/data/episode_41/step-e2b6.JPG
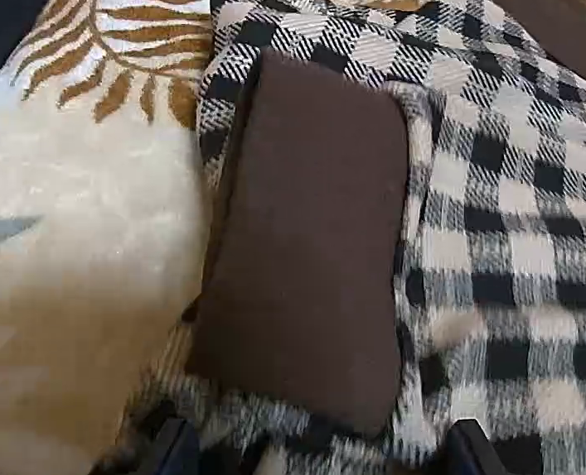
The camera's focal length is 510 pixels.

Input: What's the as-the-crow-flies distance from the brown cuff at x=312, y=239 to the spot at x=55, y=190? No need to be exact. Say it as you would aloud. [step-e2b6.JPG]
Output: nine centimetres
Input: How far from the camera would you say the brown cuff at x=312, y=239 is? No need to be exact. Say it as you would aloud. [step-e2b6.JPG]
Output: thirteen centimetres
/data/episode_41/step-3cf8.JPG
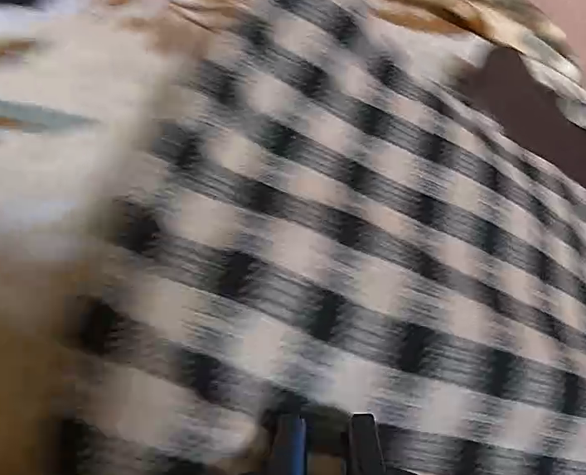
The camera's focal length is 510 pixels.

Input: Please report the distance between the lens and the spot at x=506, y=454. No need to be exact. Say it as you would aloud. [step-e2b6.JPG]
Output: eleven centimetres
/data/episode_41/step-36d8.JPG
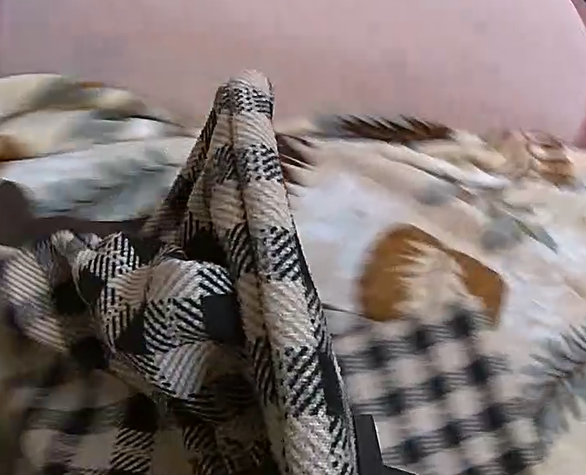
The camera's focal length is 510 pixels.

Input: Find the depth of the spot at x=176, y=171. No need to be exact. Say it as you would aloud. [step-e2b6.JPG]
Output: seventeen centimetres
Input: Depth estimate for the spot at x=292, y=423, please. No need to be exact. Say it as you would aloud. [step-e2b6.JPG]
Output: twelve centimetres
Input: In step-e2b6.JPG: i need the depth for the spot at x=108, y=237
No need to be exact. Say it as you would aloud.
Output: fifteen centimetres
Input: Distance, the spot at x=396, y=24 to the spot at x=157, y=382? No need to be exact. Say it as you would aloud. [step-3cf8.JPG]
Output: thirty centimetres
